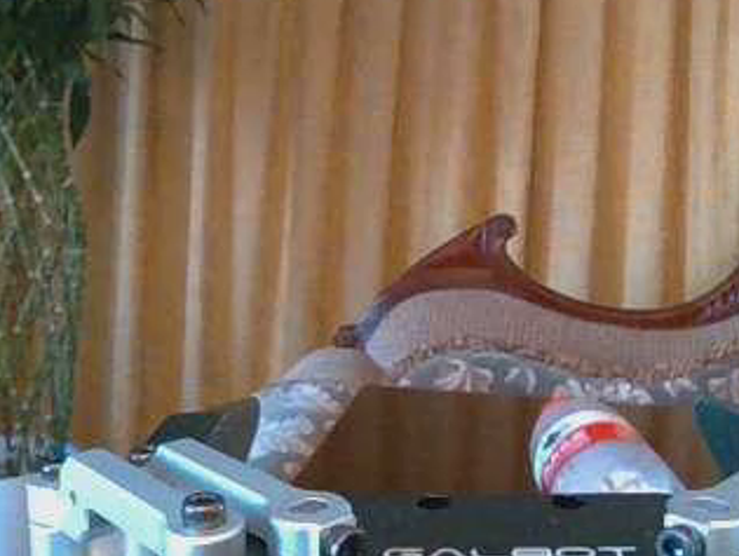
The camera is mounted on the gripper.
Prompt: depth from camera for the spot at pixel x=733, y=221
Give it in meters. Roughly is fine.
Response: 2.32 m

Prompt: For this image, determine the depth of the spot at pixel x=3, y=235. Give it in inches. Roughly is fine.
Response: 77 in

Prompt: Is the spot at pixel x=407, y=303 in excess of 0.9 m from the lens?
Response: yes

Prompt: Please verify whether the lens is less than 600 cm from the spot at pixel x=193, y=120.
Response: yes

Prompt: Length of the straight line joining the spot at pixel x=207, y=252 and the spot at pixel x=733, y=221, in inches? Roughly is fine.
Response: 55 in

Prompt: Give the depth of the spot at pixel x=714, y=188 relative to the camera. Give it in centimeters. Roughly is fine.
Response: 235 cm

